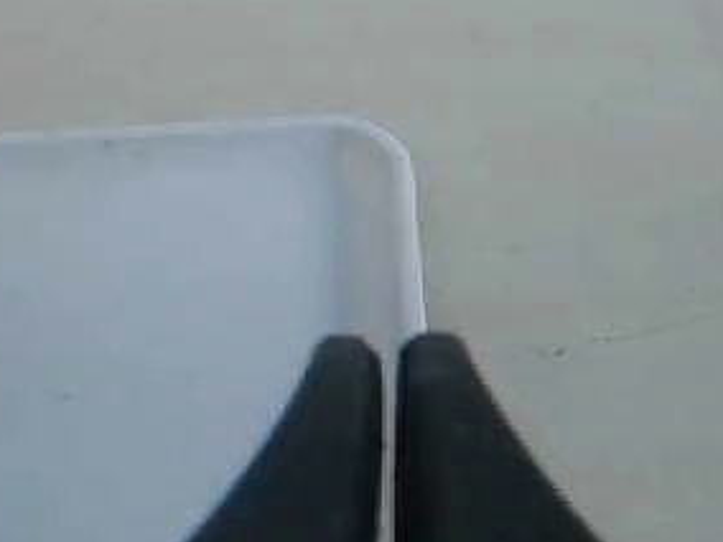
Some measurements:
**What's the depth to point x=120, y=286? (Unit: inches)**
15.9

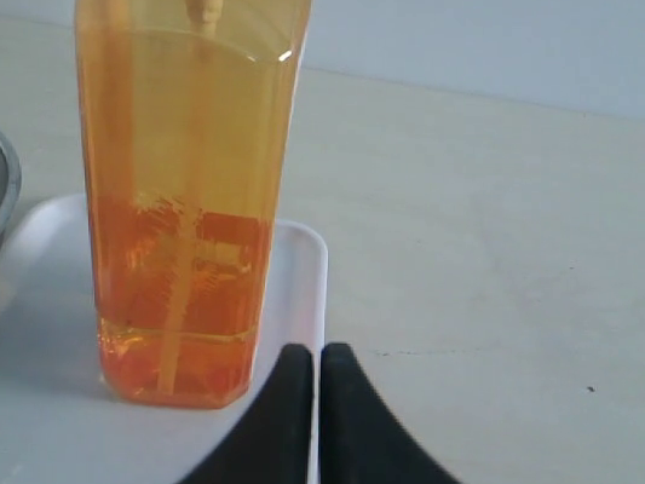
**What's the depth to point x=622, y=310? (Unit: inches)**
17.0

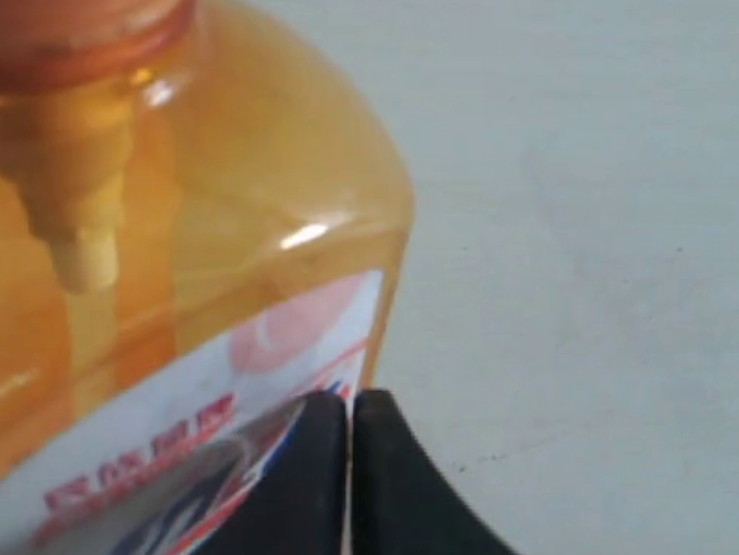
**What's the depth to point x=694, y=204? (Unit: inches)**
17.2

